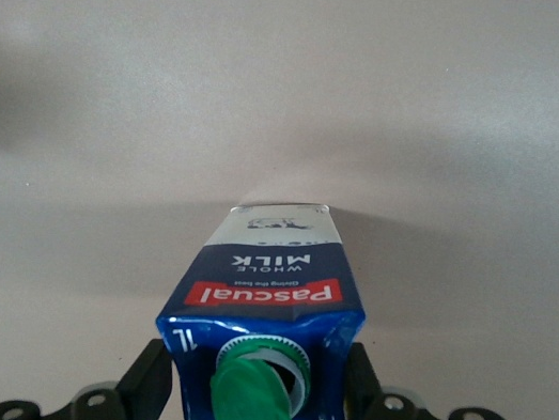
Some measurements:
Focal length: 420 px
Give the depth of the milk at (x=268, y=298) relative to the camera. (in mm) around 139 mm
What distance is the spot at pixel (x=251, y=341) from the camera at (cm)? around 12.4 cm
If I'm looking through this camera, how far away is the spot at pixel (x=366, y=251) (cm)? around 31.7 cm
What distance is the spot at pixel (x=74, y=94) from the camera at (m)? around 0.299 m
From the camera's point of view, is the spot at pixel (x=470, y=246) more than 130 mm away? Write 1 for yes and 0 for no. 1
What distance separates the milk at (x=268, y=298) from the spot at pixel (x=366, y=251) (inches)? around 7.5 in
